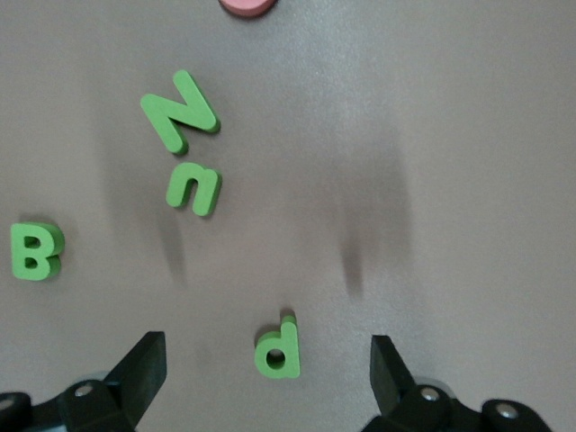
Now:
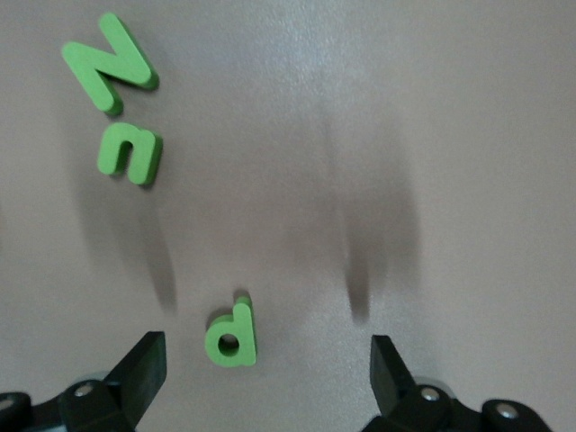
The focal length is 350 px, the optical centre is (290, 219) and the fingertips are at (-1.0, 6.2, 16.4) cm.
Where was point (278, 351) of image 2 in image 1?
[319, 365]
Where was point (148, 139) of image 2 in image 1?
[211, 176]
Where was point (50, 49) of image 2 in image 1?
[131, 100]
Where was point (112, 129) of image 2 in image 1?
[180, 168]
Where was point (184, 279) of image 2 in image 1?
[237, 299]
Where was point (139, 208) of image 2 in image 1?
[199, 235]
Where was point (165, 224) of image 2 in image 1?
[221, 250]
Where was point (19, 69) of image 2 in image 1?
[102, 116]
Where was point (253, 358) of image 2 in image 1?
[297, 371]
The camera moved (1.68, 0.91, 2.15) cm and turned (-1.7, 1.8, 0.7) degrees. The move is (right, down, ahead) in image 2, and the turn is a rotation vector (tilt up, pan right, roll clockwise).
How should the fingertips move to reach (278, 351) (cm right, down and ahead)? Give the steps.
In image 1: (319, 365)
Lens distortion: small
Without the rotation = (319, 365) rotated by (1.7, -1.8, -0.7) degrees = (309, 352)
Shift in x = 309 - 278 = 31 px
Pixels from centre = 309 - 290 = 19 px
Depth = (focal length × move right - pixels from centre × move ahead) / shift = (350 × 1.68 - 19 × 2.15) / 31 = (588 - 40.85) / 31 = 547.15 / 31 = 17.6 cm
Right of the camera = (x - centre x) × depth / focal length = (278 - 290) × 17.6 / 350 = -0.6 cm
Down from the camera = (y - centre y) × depth / focal length = (351 - 219) × 17.6 / 350 = 6.6 cm
From the fingertips = (right, down, depth) - fingertips = (-0.6, 6.6, 17.6) - (-1.0, 6.2, 16.4) = (0.4, 0.4, 1.2) cm
Would closing now pinch that exact spot? maybe
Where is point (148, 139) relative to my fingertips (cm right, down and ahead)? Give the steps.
In image 1: (211, 176)
Lens distortion: small
Without the rotation = (211, 176) rotated by (1.7, -1.8, -0.7) degrees = (198, 166)
Shift in x = 198 - 148 = 50 px
Pixels from centre = 198 - 290 = -92 px
Depth = (focal length × move right - pixels from centre × move ahead) / shift = (350 × 1.68 - (-92) × 2.15) / 50 = (588 - (-197.8)) / 50 = 785.8 / 50 = 15.7 cm
Right of the camera = (x - centre x) × depth / focal length = (148 - 290) × 15.7 / 350 = -6.4 cm
Down from the camera = (y - centre y) × depth / focal length = (139 - 219) × 15.7 / 350 = -3.6 cm
From the fingertips = (right, down, depth) - fingertips = (-6.4, -3.6, 15.7) - (-1.0, 6.2, 16.4) = (-5.4, -9.8, -0.7) cm
Would closing now pinch that exact spot? no
